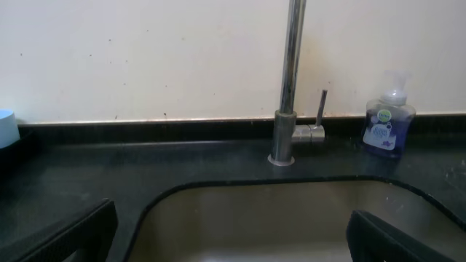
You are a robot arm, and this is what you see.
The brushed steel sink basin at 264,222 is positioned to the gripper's right.
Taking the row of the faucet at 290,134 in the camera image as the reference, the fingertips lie below it.
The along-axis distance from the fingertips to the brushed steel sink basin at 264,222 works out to 22.0 cm.
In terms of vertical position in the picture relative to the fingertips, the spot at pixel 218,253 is further down.
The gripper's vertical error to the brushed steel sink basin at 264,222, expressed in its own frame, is 25.4 cm down.
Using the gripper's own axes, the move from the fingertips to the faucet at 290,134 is 9.3 cm to the right, 11.7 cm down and 28.9 cm forward.
